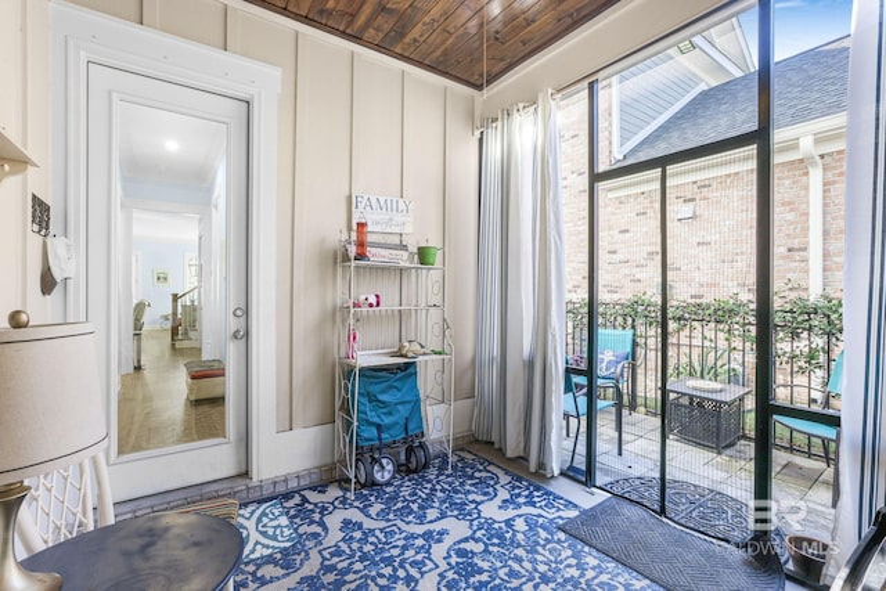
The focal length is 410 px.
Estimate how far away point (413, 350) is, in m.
2.836
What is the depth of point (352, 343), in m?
2.656
